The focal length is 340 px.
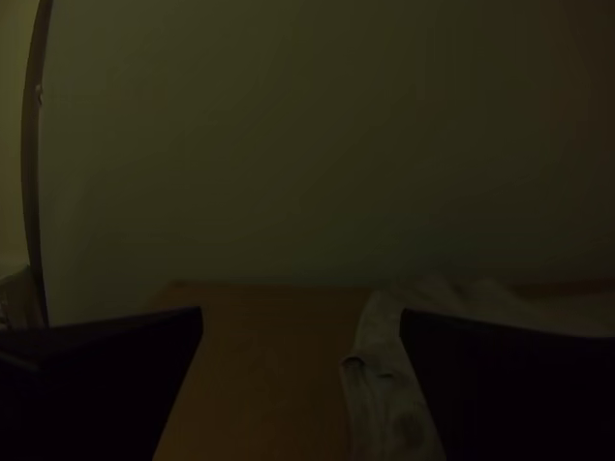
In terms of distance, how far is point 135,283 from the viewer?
59.7cm

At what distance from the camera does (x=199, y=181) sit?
1.823 ft

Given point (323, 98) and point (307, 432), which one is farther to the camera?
point (323, 98)

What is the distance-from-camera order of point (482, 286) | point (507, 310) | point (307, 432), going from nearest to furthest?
point (307, 432)
point (507, 310)
point (482, 286)

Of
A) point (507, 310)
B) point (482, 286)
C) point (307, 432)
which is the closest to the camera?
point (307, 432)

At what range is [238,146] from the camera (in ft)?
1.785

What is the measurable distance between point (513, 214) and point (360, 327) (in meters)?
0.410

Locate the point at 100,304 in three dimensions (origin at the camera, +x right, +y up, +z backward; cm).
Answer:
(-44.4, -16.0, -60.9)

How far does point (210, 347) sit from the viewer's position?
378 mm

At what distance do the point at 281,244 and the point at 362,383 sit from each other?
1.046ft

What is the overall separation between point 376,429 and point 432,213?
1.371 ft

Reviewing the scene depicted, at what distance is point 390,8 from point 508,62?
256 mm

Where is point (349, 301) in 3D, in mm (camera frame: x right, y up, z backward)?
(66, -113, -523)

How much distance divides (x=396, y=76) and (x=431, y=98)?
7.3 centimetres

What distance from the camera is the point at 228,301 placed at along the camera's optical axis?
51.1cm

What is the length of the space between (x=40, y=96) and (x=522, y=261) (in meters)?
1.078

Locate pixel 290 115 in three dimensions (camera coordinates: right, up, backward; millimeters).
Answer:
(-28, 191, -534)

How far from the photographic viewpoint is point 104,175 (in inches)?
21.55

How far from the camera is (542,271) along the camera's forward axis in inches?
23.64

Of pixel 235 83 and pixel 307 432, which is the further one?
pixel 235 83

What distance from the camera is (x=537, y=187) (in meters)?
0.564

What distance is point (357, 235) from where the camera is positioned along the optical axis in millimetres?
581

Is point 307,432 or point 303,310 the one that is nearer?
point 307,432
